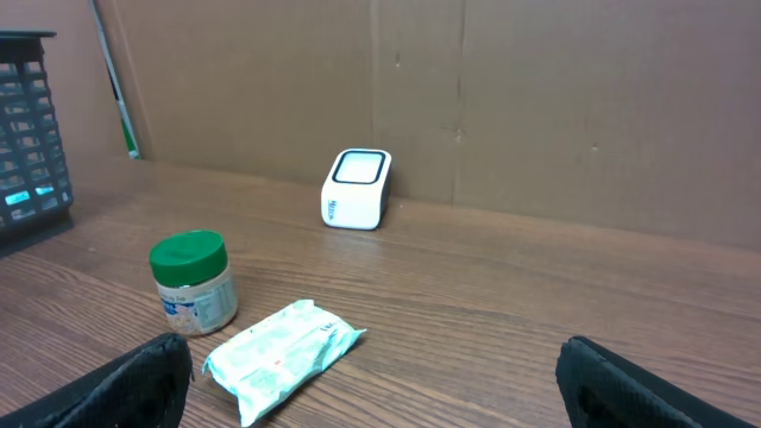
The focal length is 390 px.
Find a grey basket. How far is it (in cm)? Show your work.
Pixel: (36, 186)
Edges: (36, 31), (36, 219)
Size in the image = 219 - 31 = 188 px
True size ~ 25.3 cm
Depth = focal length * true size / size in the image = 390 * 25.3 / 188 = 52.5 cm
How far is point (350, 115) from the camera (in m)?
0.68
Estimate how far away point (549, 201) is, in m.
0.59
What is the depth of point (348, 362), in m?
0.34
